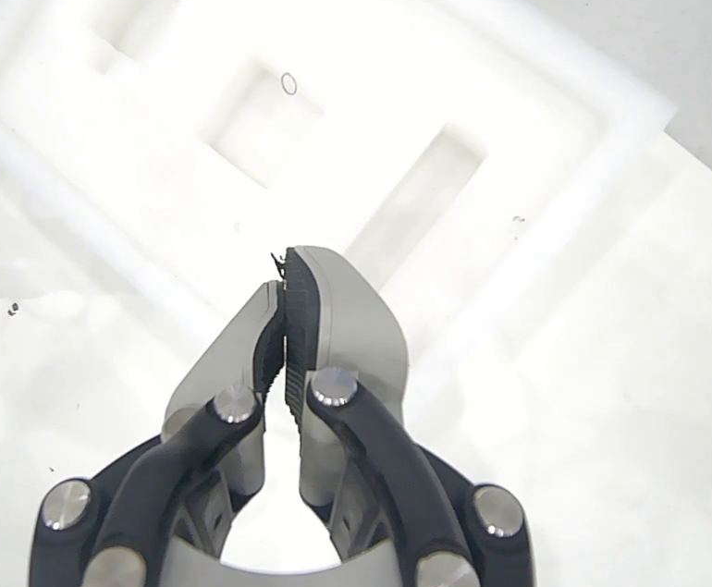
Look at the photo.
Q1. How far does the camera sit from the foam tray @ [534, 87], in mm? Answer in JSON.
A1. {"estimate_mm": 191}

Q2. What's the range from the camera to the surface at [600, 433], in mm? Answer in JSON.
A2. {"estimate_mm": 229}

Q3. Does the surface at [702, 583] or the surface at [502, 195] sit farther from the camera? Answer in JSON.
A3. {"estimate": "surface at [702, 583]"}

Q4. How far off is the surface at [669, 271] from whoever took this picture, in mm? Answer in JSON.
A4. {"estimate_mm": 223}

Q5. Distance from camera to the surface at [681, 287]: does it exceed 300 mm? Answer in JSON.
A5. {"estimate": false}

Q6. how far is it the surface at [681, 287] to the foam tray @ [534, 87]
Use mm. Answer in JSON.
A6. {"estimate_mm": 120}

